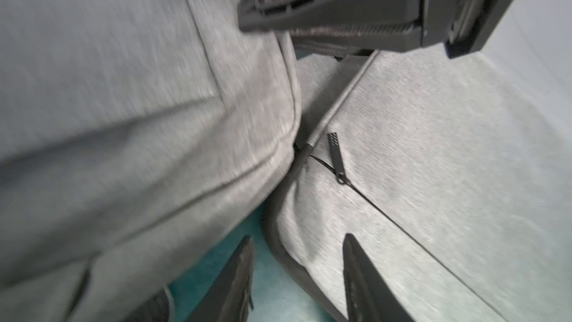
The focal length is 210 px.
With respect to the fingers, the fabric @ <148, 108> is located on the left.
The axial distance from the jaws to the fabric @ <148, 108> is 2 centimeters.
To be aimed dead at the fabric @ <148, 108>, I should move in my camera view up.
